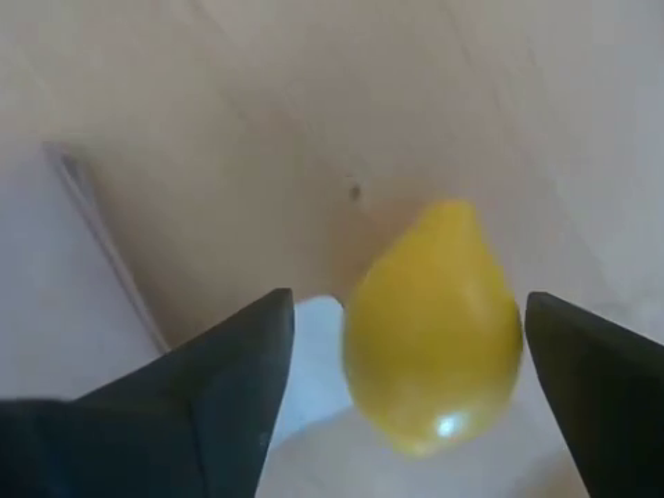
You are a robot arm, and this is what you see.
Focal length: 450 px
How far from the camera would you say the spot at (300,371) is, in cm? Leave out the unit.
11.3

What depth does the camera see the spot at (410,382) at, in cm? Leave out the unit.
9.4

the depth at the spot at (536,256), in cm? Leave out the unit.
11.8

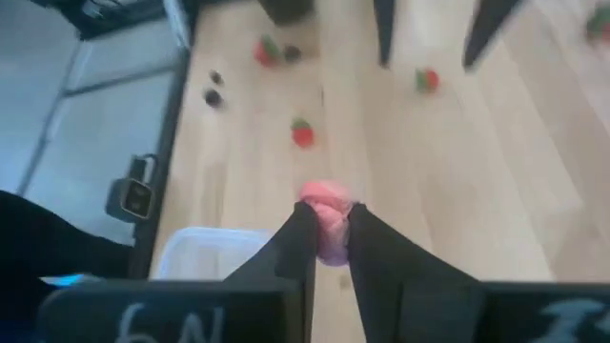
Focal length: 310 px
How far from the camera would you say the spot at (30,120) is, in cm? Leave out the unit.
166.9

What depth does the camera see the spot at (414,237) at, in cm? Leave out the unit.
30.8

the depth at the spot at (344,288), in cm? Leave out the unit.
30.4

